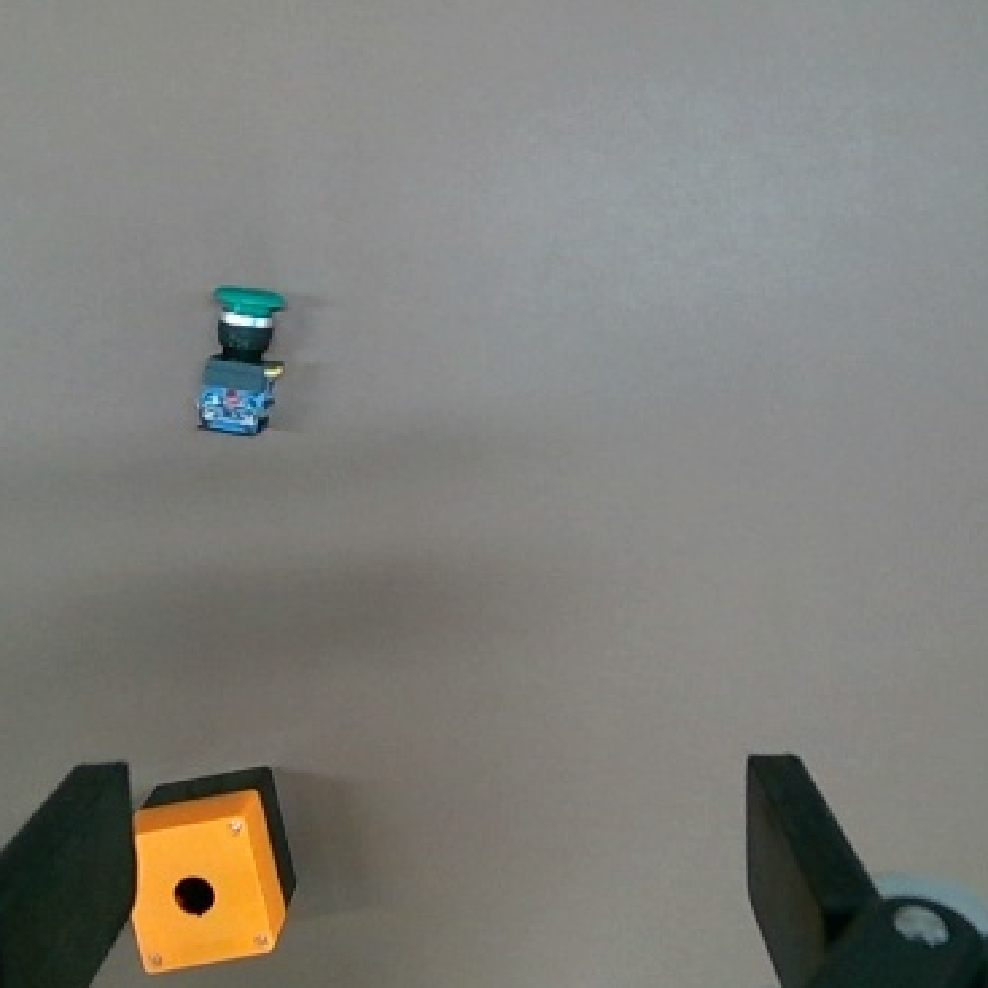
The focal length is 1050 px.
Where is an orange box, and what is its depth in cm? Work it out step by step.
Pixel: (208, 876)
Endpoints: (191, 788), (221, 963)
Apparent size = √((221 - 191)² + (963 - 788)²) = 178 px
Actual size ≈ 9.2 cm
Distance from the camera = focal length × actual size / apparent size = 1050 × 9.2 / 178 = 54.3 cm
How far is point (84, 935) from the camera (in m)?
0.132
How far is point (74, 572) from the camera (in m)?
0.603
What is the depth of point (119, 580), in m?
0.603
